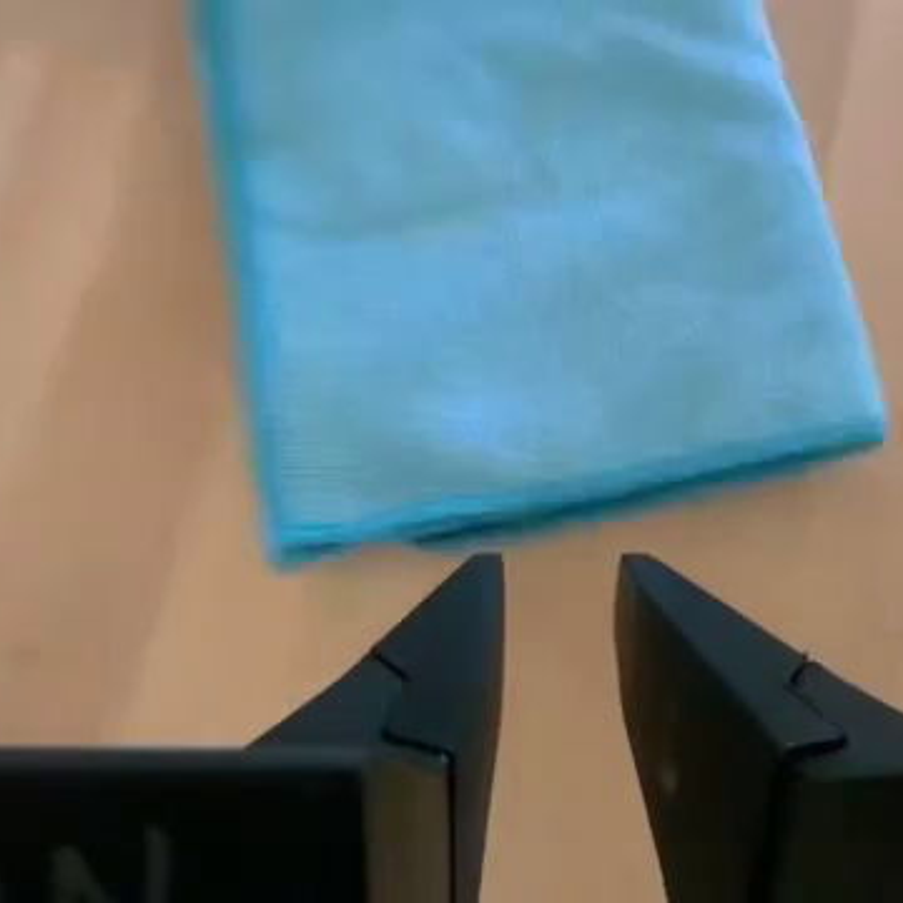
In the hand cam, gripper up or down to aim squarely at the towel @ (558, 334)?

Up.

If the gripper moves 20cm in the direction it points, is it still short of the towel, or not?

No.

